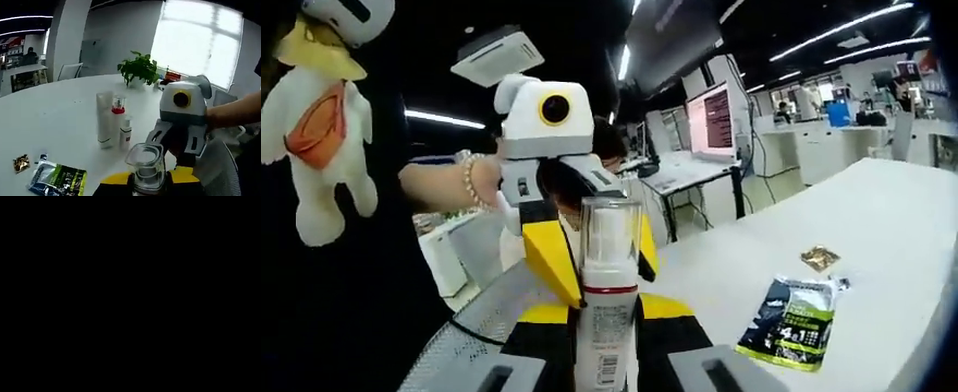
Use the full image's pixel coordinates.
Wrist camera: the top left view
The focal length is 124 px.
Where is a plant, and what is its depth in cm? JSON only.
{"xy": [139, 69], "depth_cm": 101.9}
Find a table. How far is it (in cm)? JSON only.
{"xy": [42, 127], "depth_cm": 38.1}
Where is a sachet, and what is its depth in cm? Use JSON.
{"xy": [59, 183], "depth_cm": 22.4}
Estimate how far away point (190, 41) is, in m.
2.055
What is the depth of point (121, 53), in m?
2.719
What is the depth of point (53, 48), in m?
1.869
